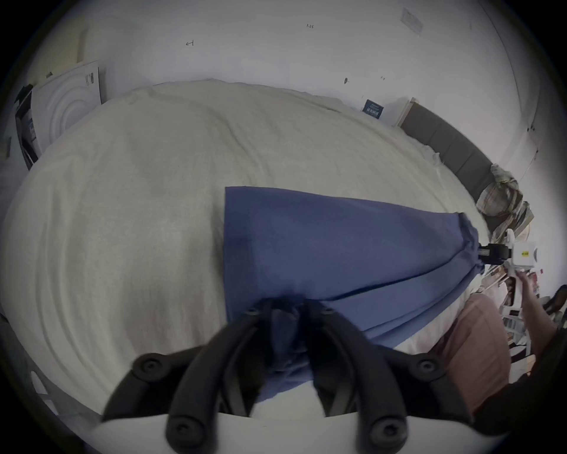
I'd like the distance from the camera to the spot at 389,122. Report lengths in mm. The spot at 389,122 sits about 1032 millimetres away.
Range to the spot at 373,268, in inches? Close to 5.5 inches.
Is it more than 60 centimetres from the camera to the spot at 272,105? No.
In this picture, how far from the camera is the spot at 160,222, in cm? Around 12.8 centimetres.
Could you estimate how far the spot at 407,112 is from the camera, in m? About 0.879 metres.
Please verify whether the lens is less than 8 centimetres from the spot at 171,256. No.
